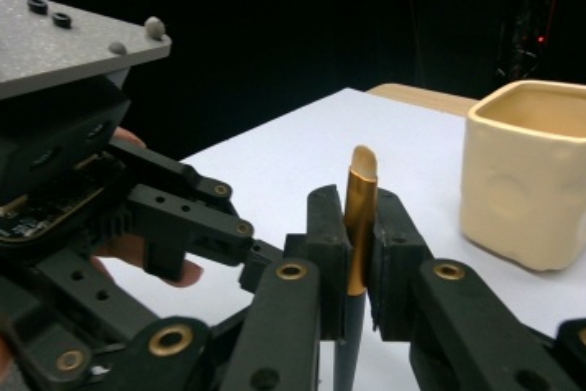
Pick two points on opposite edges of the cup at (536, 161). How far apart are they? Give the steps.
True size ≈ 13.1 cm
Opposite edges: (501, 256), (566, 83)
Size in the image = √((566 - 501)² + (256 - 83)²) = 185 px
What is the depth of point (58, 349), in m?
0.09
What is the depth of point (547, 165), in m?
0.21
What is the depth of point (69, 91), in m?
0.09
